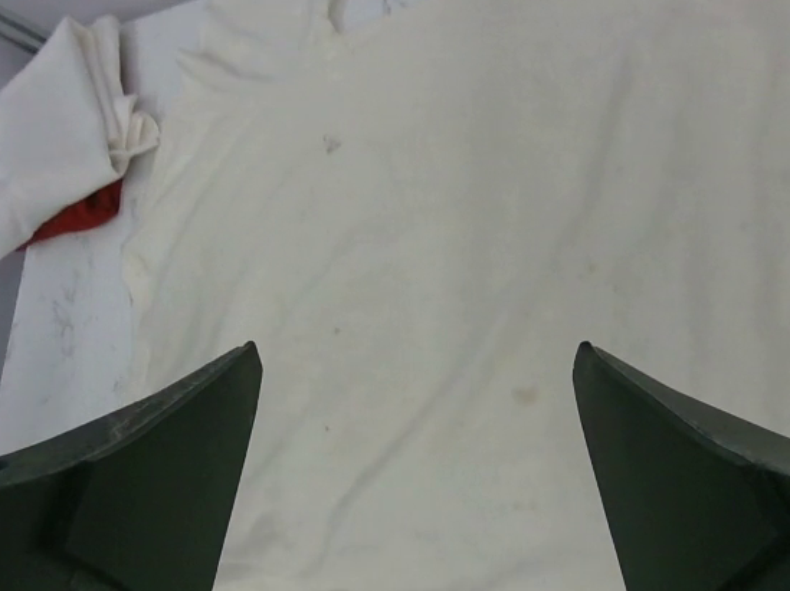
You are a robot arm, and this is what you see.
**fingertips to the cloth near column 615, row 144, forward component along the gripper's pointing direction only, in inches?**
Approximately 8.9 in.

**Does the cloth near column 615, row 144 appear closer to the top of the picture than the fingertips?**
Yes.

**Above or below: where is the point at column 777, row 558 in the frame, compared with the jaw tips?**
In the frame, the point at column 777, row 558 is below the jaw tips.

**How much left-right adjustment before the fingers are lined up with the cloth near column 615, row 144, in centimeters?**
13.1 cm to the right to line up with the cloth near column 615, row 144.

